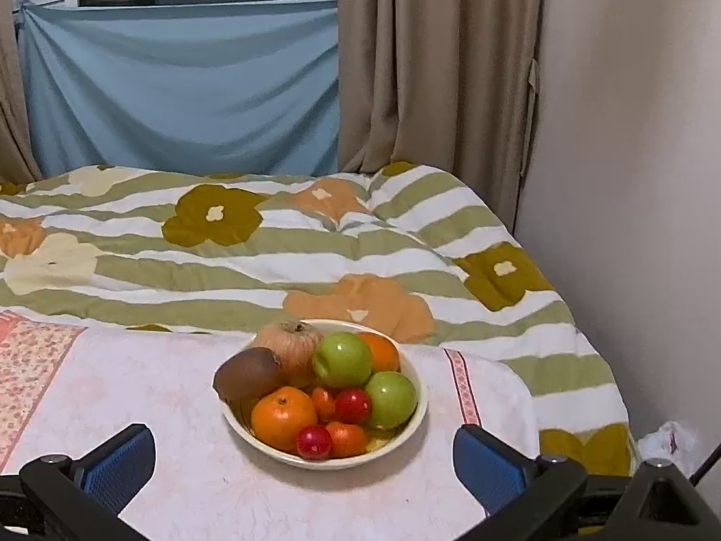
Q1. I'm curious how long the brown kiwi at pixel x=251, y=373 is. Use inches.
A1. 2.5 in

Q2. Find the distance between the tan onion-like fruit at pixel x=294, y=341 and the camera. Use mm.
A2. 451 mm

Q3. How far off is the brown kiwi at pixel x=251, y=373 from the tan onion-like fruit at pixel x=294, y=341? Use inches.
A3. 2.3 in

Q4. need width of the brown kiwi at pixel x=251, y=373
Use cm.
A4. 4.3 cm

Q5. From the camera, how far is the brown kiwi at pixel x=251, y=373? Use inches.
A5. 16.3 in

